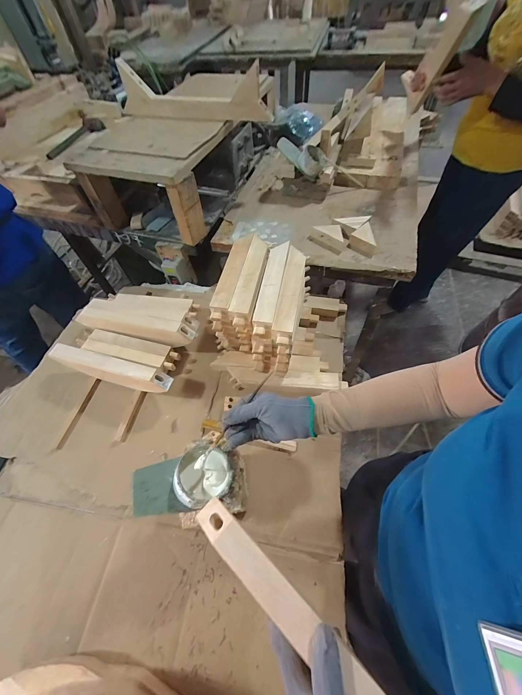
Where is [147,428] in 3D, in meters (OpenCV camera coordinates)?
(-0.266, 0.190, 0.633)

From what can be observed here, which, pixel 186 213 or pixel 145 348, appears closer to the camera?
pixel 145 348

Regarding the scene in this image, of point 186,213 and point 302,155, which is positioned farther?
point 302,155

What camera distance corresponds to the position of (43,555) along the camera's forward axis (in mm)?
519

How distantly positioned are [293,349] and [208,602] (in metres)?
0.516

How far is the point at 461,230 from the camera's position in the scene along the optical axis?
1.241 m

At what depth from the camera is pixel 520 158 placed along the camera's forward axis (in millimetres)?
1006

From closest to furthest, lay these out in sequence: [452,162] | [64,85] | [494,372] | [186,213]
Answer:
[494,372] < [186,213] < [452,162] < [64,85]

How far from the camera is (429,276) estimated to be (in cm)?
149.2

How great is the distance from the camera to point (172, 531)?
0.523m

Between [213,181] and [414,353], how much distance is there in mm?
1386

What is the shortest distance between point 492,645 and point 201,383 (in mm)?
603

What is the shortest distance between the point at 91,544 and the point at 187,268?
769 mm

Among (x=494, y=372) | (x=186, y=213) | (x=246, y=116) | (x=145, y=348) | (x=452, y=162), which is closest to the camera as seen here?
(x=494, y=372)

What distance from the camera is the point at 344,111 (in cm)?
118.1

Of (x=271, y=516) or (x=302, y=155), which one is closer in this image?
(x=271, y=516)

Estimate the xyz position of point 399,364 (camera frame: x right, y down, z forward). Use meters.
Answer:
(0.792, 0.095, 1.548)

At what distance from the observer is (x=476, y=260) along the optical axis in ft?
6.355

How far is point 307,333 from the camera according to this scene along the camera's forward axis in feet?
2.401

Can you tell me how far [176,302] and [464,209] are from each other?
1.267 metres

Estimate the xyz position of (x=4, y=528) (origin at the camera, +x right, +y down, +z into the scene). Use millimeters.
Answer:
(-524, 371, 554)

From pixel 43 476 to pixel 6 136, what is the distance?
4.969 ft

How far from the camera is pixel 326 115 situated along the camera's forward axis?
1479 mm
